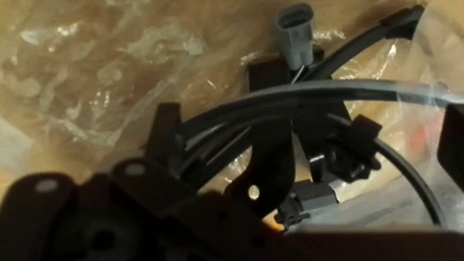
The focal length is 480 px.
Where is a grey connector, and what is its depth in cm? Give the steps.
Position in the image: (293, 18)
Edges: (294, 4), (294, 70)
Apparent size = 70 − 4 = 66 px
Real size ≈ 3.1 cm
Depth = focal length × real size / apparent size = 480 × 3.1 / 66 = 22.5 cm
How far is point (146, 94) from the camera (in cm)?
23.0
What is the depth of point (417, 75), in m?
0.27
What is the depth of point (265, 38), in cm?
23.5
